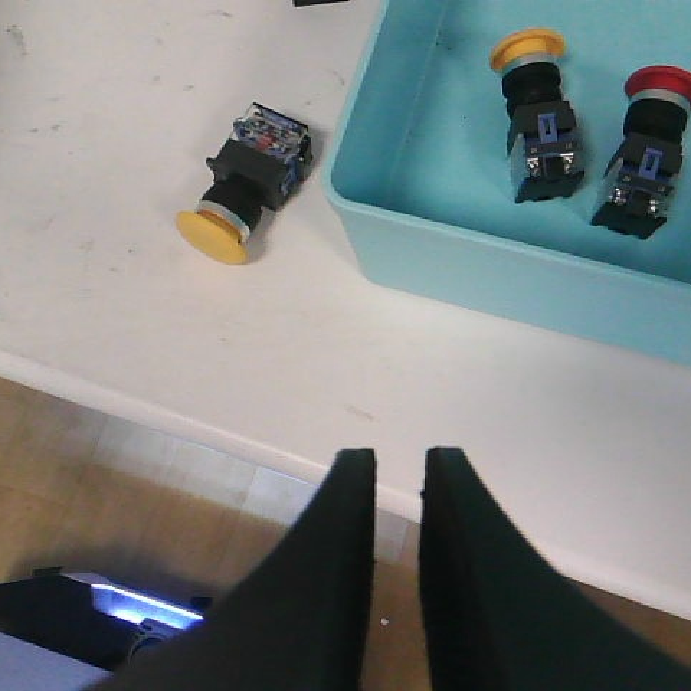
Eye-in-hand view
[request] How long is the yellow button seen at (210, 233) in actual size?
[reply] 3.8 cm
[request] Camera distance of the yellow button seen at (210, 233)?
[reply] 34.4 cm
